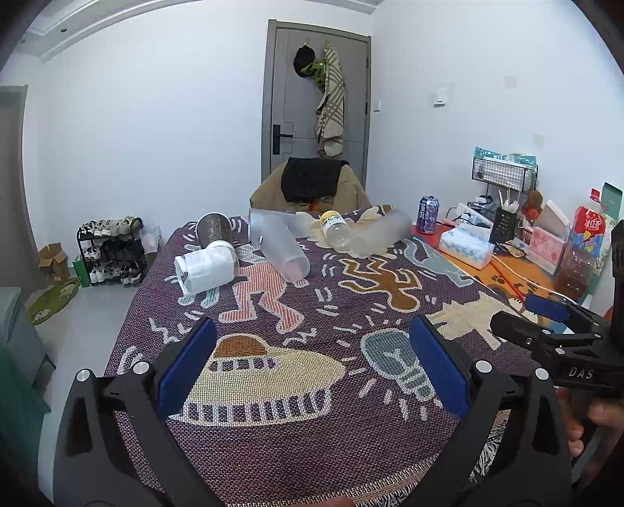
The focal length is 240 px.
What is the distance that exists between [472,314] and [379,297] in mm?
176

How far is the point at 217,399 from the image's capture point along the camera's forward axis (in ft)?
0.675

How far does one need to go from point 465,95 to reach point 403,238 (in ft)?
3.163

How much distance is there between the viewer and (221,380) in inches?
8.99

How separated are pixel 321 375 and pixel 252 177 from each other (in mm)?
1762

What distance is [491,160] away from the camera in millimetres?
689

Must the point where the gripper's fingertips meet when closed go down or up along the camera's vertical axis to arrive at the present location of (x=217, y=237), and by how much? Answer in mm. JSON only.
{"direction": "up", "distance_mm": 60}

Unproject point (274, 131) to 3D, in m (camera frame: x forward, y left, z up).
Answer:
(1.680, 0.291, 0.914)

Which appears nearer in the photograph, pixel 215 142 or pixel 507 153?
pixel 507 153

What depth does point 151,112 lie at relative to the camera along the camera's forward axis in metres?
1.308

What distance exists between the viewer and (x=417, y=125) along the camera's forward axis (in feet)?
4.228

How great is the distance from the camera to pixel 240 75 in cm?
140.9

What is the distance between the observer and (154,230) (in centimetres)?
167.4

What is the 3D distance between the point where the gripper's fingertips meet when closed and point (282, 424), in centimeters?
15.1

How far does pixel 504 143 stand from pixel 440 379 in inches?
45.71

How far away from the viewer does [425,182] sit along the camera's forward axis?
132.3 centimetres

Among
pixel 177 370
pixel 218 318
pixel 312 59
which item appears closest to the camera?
pixel 177 370

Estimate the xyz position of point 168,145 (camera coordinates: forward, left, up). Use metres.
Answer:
(1.474, 1.099, 0.800)

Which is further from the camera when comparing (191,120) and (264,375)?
(191,120)

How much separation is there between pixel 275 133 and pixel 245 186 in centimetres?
48.2

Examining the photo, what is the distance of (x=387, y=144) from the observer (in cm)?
164.7

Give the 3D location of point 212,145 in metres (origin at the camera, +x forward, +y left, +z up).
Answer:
(1.591, 0.758, 0.793)

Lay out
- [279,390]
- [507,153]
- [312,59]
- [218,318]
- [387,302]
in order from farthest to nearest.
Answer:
[312,59] > [507,153] > [387,302] > [218,318] > [279,390]

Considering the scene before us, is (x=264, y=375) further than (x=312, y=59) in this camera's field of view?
No

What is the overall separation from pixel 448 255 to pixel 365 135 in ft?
5.429

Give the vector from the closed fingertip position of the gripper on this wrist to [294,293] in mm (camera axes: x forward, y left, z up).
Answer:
(272, 29, -39)

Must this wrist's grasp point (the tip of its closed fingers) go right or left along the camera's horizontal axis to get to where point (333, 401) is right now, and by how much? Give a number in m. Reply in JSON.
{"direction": "right", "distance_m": 0.023}
